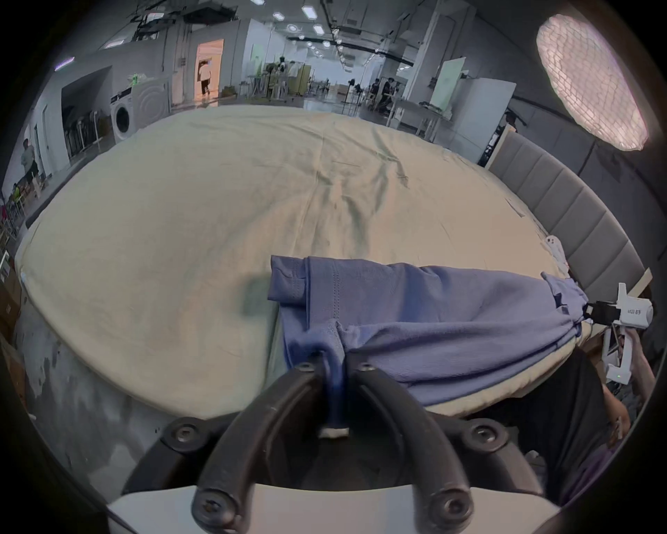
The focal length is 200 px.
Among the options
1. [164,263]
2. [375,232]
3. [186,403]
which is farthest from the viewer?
[375,232]

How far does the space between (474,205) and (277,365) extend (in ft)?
1.72

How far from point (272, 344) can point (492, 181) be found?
46.18 inches

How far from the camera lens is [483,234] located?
31.2 centimetres

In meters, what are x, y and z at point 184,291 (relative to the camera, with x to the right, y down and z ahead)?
(-0.120, 0.019, 0.130)

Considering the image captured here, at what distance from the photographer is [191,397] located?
8.7cm

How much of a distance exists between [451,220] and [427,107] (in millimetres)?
3461

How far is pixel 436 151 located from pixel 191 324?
1007mm

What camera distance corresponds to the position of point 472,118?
2.02m

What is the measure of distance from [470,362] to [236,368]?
17.3 cm

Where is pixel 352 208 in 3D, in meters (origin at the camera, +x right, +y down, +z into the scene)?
(0.023, -0.076, 0.245)

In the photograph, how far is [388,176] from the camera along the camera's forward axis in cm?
34.5

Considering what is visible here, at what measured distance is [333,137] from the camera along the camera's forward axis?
0.45m

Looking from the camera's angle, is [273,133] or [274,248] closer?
[274,248]

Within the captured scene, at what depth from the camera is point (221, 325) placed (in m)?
0.12

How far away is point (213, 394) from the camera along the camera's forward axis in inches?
3.67

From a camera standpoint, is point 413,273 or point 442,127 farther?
point 442,127

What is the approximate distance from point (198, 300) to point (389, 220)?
0.760 feet

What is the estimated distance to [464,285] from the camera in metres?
0.16

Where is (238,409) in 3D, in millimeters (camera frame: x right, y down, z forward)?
(-59, 87, 92)

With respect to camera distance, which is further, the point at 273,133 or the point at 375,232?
the point at 273,133

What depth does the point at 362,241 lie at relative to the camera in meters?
0.21

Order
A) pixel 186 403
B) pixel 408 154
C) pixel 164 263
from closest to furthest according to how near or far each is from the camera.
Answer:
1. pixel 186 403
2. pixel 164 263
3. pixel 408 154
